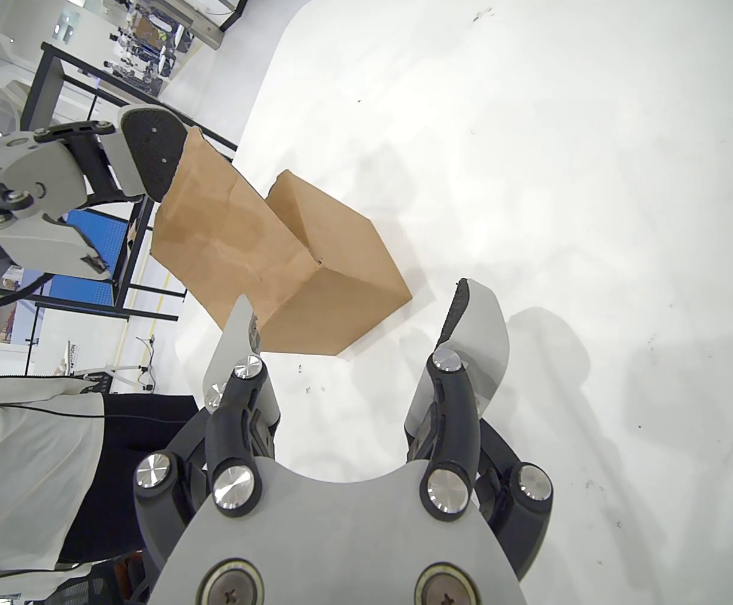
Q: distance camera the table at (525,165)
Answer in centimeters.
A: In this image, the depth of the table at (525,165) is roughly 15.3 centimeters.
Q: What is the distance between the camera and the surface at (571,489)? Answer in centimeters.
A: Looking through the camera, the surface at (571,489) is about 11.9 centimeters away.
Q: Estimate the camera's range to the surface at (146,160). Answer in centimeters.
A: The surface at (146,160) has a depth from the camera of 16.1 centimeters.
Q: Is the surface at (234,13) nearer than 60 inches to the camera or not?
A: no
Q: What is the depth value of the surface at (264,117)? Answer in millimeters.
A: The camera is separated from the surface at (264,117) by 403 millimeters.
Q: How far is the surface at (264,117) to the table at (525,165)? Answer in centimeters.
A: The vector from the surface at (264,117) to the table at (525,165) has a length of 40.0 centimeters.
